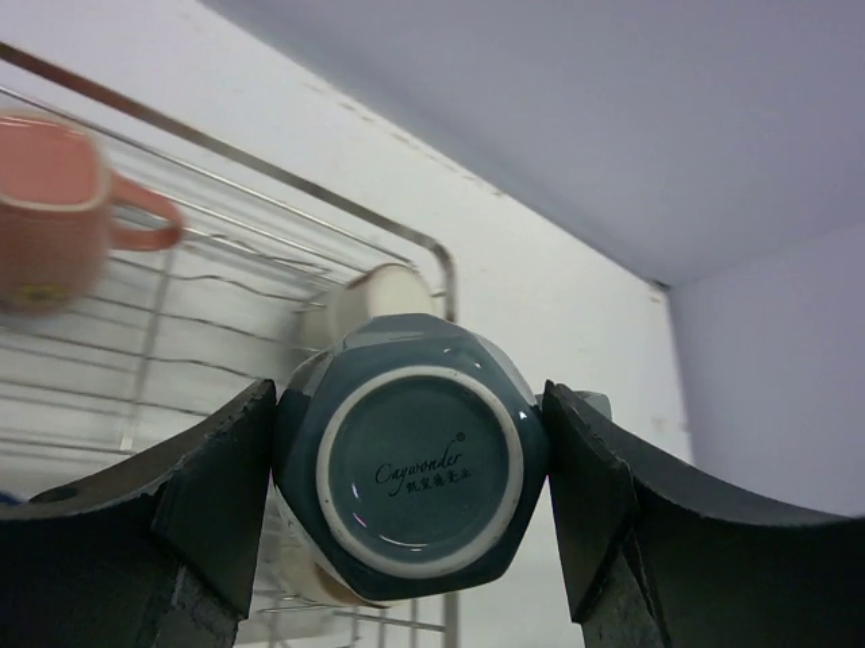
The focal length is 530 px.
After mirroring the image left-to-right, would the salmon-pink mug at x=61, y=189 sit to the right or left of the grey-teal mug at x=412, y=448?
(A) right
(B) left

A

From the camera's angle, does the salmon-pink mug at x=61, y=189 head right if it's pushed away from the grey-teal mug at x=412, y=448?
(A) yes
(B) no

B

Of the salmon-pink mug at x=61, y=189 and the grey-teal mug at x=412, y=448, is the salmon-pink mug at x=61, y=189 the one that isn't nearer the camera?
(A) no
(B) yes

B

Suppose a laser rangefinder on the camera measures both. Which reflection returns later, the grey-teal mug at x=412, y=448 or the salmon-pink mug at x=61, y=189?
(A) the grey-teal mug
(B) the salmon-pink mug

B

